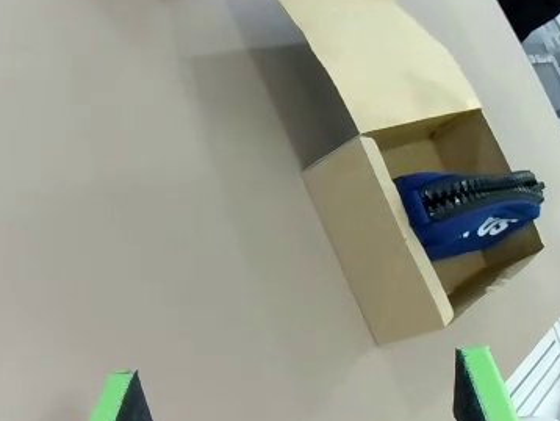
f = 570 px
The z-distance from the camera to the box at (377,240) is 49.3 cm.
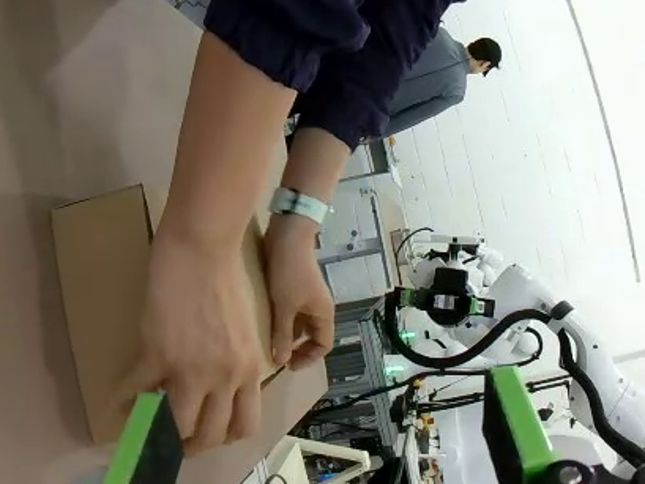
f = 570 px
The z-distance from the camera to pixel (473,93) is 408.8 cm.
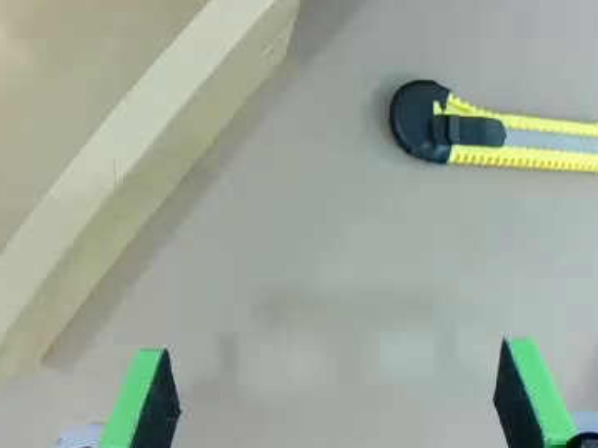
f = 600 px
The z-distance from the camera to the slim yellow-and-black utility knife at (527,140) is 27.4 cm.
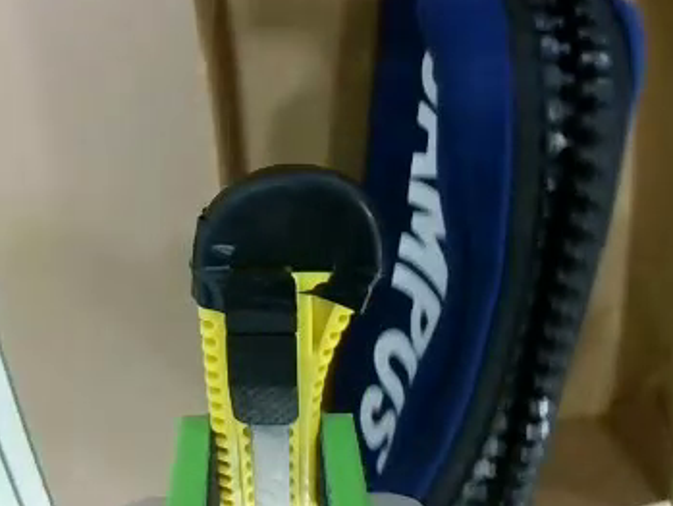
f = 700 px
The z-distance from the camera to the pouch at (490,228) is 17.9 cm.
